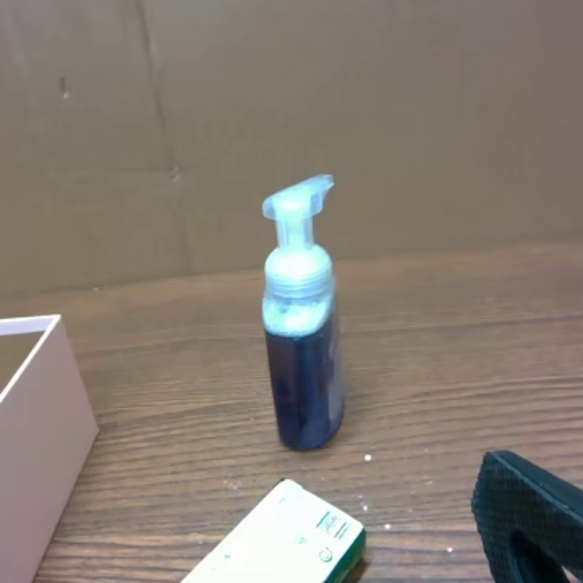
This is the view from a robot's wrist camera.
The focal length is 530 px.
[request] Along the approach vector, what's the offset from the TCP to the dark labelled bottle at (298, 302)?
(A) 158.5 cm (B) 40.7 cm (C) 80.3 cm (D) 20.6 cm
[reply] D
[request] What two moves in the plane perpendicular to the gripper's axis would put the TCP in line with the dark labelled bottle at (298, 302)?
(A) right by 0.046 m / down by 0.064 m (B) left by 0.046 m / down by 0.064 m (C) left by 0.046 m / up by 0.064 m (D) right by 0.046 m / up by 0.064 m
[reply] A
